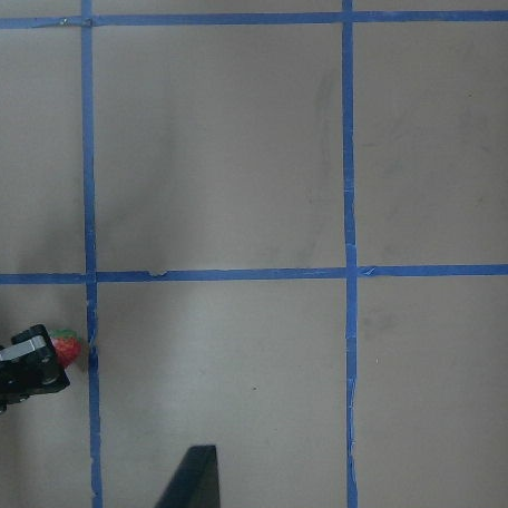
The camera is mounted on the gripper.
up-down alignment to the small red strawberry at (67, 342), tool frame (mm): down 44
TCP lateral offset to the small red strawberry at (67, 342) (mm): left 262
